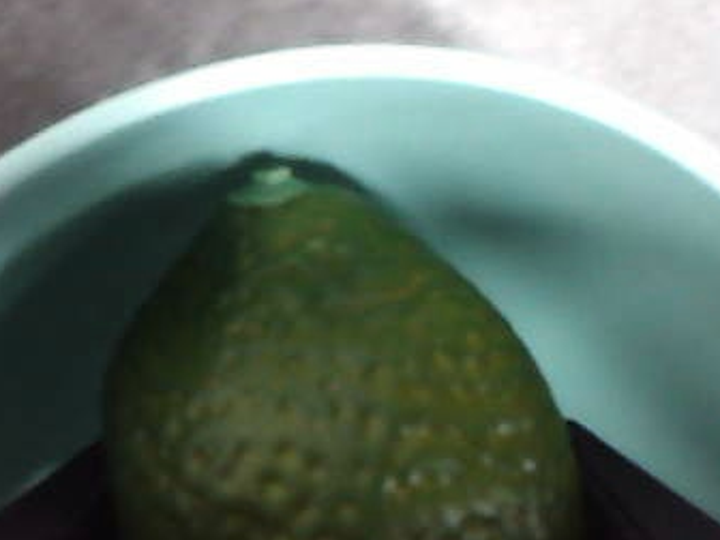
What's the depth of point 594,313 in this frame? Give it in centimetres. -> 13.0 cm
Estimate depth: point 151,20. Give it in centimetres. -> 14.4 cm
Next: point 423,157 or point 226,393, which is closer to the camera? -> Point 226,393
